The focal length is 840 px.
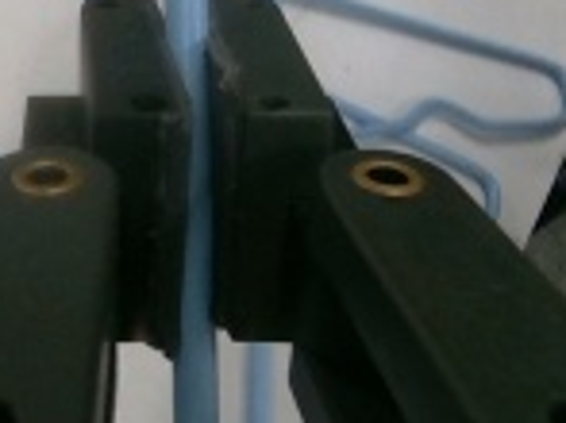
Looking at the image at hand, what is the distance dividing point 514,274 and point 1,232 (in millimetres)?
42

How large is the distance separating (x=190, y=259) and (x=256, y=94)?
21 millimetres

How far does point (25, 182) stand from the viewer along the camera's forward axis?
78 millimetres

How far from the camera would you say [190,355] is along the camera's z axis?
0.098 metres

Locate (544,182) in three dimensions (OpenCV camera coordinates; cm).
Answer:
(9.1, -1.1, 32.2)

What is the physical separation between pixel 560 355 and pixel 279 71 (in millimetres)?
44

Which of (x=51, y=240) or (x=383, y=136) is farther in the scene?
(x=383, y=136)

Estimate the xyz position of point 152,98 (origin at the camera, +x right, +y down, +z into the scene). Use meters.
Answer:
(-0.014, -0.012, 0.088)

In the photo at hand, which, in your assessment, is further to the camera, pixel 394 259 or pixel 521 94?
pixel 521 94

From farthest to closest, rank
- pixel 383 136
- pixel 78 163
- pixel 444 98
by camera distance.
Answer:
pixel 444 98 → pixel 383 136 → pixel 78 163

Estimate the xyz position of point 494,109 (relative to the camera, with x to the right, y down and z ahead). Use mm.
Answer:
(76, -39, 328)

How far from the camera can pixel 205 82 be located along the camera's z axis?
0.101 metres

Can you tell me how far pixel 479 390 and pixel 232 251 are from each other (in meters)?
0.037

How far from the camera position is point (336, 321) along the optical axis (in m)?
0.084

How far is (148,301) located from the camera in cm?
9.1

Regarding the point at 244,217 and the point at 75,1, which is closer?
the point at 244,217

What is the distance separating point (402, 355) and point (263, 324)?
0.030 m

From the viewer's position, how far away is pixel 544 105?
1.116 ft

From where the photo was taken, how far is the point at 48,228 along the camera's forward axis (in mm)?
70

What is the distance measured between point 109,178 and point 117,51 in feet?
0.078

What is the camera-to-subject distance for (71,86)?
25.2cm

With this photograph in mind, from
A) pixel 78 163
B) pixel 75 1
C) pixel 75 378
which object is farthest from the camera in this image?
pixel 75 1

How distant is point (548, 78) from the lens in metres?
0.348
